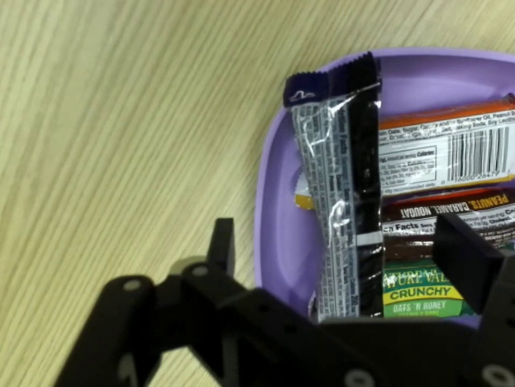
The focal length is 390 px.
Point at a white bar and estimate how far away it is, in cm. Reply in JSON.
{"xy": [457, 151], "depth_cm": 20.1}
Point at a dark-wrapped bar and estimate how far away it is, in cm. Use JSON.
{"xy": [344, 187], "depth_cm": 19.0}
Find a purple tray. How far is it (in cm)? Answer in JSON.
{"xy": [451, 81], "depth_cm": 21.5}
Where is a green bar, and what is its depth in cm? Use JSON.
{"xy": [419, 293], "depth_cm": 23.1}
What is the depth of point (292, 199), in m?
0.235
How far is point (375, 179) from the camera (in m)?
0.186
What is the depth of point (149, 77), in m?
0.211
